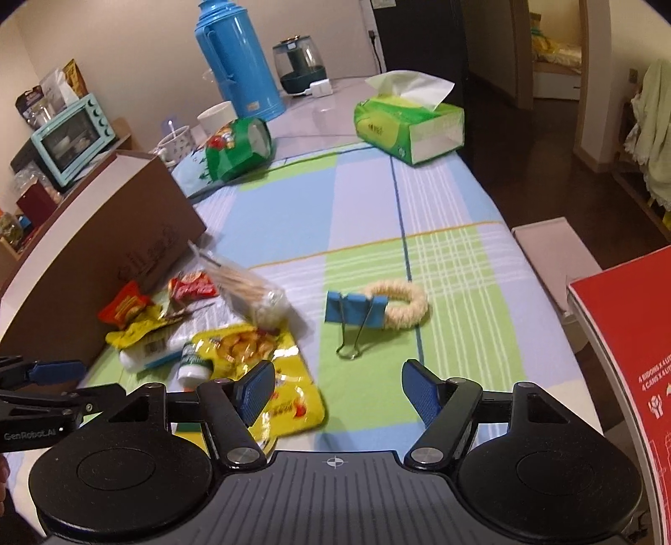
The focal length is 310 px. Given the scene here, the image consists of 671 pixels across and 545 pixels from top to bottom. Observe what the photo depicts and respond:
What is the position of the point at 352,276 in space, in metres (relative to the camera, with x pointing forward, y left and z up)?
(0.275, -0.015, 0.012)

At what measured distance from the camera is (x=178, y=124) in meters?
0.66

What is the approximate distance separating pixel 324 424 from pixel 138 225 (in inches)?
10.86

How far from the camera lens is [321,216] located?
1.117ft

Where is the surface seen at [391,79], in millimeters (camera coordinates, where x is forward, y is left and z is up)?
(351, -77, 286)

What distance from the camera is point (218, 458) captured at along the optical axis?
56mm

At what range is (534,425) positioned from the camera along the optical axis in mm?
60

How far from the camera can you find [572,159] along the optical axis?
1.42 metres

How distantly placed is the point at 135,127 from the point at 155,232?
1360mm

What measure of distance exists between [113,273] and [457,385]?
0.34 metres

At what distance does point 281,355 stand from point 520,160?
190.2cm

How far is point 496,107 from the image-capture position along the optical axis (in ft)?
6.61

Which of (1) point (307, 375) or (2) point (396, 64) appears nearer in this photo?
(1) point (307, 375)

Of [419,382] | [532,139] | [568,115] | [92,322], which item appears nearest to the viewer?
[419,382]

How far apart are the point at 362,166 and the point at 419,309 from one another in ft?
0.80

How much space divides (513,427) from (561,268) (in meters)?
0.84

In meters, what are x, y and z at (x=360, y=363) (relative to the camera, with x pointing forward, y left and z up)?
(0.221, -0.018, -0.053)

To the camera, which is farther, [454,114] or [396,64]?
[396,64]

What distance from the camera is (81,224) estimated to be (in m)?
0.40

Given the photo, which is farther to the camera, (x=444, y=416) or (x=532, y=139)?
(x=532, y=139)

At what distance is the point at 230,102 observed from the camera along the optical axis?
1.868 ft

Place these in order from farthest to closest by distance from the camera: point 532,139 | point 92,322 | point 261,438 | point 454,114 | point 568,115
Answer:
point 568,115, point 532,139, point 454,114, point 92,322, point 261,438

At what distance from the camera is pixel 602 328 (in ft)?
0.84
